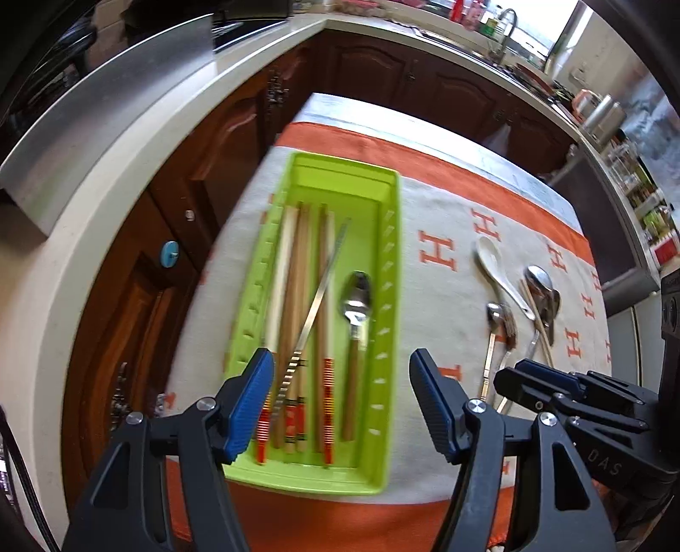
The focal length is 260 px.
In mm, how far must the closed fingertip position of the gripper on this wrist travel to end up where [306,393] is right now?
90

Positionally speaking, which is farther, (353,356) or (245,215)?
(245,215)

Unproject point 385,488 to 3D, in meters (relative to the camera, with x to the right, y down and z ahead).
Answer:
(0.041, 0.176, 0.179)

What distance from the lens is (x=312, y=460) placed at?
0.18m

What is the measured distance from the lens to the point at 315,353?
0.21m

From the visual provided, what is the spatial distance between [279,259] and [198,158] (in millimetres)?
222

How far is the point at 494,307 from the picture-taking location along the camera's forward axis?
26.8 centimetres

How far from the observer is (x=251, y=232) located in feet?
0.83

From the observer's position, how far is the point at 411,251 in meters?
0.28

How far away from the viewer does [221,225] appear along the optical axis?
458 mm

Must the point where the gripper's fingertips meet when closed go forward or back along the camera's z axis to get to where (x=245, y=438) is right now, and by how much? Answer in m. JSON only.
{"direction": "back", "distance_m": 0.057}

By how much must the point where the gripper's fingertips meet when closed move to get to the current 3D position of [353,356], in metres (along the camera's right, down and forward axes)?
(0.013, 0.024, 0.088)

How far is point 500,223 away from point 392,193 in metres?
0.20

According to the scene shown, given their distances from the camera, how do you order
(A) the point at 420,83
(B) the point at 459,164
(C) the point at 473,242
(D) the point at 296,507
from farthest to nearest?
(A) the point at 420,83
(B) the point at 459,164
(C) the point at 473,242
(D) the point at 296,507

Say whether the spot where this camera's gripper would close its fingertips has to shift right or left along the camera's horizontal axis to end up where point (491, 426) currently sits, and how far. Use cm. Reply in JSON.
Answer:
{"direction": "right", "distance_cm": 4.8}

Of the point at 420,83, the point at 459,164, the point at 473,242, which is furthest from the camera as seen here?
the point at 420,83

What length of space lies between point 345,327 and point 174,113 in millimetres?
280

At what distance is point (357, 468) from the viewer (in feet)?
0.59

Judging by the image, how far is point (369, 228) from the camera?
276 millimetres

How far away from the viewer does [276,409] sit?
0.621 feet

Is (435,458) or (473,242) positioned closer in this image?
(435,458)

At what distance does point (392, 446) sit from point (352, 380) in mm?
72

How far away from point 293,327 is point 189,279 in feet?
0.86

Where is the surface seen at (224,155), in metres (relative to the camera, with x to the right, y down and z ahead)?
(-0.196, -0.229, 0.378)

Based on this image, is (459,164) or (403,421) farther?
(459,164)

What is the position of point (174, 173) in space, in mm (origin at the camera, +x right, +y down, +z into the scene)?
(-203, -142, 254)

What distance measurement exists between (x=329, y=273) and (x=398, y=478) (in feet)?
0.66
